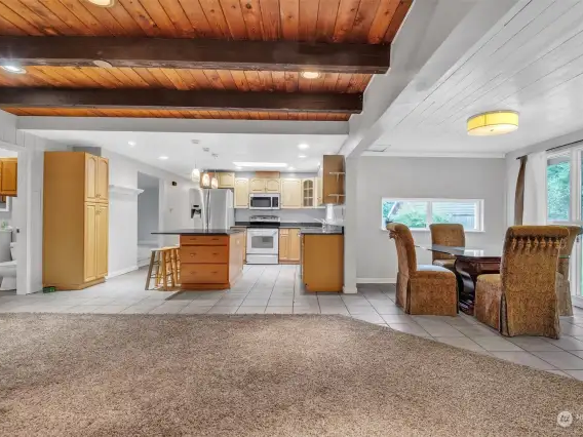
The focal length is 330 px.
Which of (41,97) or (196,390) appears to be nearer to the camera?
(196,390)

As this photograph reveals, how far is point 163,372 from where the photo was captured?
7.21ft

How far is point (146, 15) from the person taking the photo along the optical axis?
2.21 metres

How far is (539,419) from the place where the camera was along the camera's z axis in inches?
64.5

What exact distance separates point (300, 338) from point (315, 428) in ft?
4.10

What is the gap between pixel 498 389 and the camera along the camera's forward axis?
6.34 feet

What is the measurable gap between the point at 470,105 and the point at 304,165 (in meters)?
4.04

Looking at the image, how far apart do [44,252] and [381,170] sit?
17.0 feet

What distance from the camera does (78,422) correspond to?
1.68 meters

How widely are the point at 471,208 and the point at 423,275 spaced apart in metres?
2.83

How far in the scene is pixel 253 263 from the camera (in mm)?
7577

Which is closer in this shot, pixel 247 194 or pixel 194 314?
pixel 194 314

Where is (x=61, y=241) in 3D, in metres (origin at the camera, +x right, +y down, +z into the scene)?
(-3.19, 0.32, 4.76)

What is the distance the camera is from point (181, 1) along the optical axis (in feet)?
6.70

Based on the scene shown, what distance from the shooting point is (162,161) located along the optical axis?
21.4 feet

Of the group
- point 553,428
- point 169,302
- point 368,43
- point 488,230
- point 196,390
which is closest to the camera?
point 553,428

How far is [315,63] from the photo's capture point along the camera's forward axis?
8.11 ft

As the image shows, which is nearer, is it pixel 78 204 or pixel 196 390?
pixel 196 390

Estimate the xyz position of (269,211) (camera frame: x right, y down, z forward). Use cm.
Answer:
(-54, -17, 837)

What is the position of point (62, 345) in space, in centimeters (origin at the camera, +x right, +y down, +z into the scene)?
(-182, 101, 272)

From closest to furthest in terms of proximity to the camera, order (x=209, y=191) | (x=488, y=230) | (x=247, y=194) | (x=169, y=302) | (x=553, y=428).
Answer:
(x=553, y=428) → (x=169, y=302) → (x=488, y=230) → (x=209, y=191) → (x=247, y=194)

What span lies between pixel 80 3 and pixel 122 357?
7.74 feet

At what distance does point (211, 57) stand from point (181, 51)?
0.74 feet
